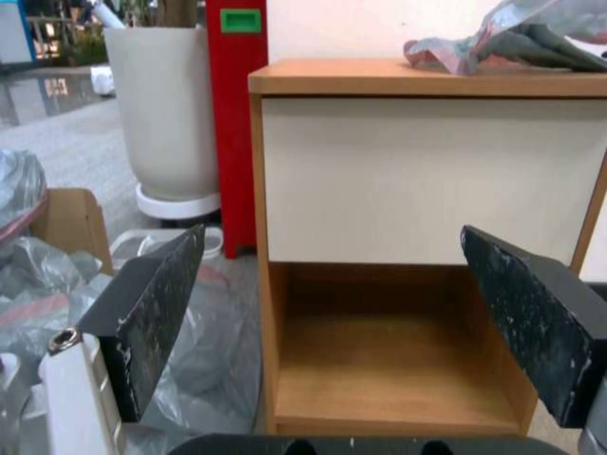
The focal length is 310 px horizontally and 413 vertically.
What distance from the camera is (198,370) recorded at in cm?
52.8

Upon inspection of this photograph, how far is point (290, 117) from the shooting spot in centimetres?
30.9

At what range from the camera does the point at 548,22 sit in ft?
1.01

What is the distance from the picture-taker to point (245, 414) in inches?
20.71

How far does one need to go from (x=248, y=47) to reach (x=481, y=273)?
2.434 ft

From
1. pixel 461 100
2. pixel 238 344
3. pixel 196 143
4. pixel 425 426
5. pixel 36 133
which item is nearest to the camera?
pixel 461 100

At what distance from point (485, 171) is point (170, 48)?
0.80m

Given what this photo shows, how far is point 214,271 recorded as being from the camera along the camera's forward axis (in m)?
0.58

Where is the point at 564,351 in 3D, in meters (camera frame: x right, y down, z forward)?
(0.062, 0.022, 0.074)

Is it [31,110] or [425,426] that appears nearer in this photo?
[425,426]

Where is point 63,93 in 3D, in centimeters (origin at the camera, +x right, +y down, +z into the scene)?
(-266.4, -110.7, 343.0)

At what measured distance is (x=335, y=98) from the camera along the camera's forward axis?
0.988 ft

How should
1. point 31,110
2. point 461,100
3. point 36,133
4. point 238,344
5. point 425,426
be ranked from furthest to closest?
point 31,110 → point 36,133 → point 238,344 → point 425,426 → point 461,100

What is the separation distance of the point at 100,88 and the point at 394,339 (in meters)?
4.14

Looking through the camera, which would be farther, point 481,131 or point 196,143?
point 196,143

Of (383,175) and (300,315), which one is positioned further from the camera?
(300,315)

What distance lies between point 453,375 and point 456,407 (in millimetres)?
53

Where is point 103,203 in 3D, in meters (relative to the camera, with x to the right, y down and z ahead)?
(-0.803, -0.070, 1.240)

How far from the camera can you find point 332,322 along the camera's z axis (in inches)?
24.38

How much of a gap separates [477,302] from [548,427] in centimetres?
18.3

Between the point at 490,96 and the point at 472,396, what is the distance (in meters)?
0.36

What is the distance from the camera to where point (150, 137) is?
90.1 cm

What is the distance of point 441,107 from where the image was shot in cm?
30.0
